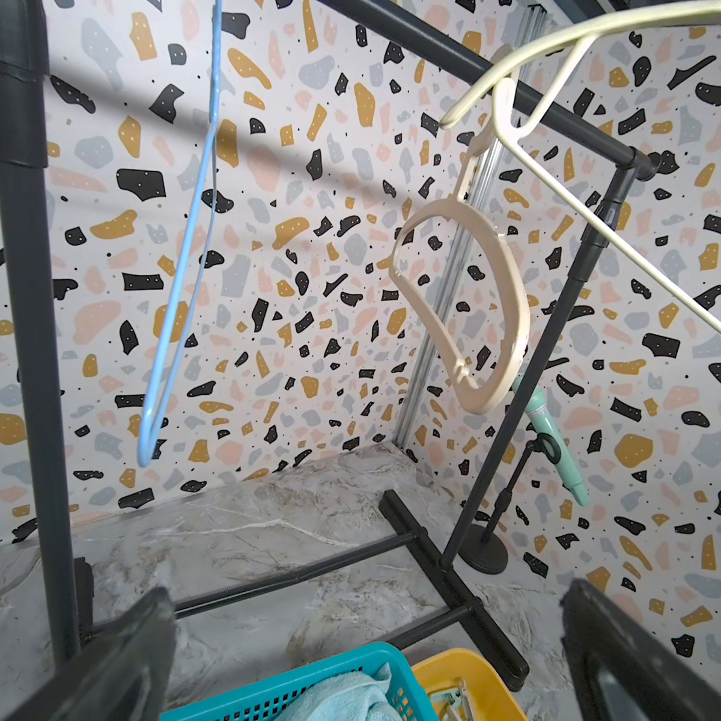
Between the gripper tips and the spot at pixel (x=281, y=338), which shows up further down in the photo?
The gripper tips.
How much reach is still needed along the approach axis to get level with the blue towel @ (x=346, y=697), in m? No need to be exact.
Roughly 0.18 m.
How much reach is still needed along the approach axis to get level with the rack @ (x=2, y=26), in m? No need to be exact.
Roughly 0.18 m.
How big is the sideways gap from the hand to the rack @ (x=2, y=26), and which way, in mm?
171 mm left.
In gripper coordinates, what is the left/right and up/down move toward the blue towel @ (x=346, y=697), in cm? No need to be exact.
2 cm left, 41 cm down.
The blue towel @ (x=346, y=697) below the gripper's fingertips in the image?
Yes.
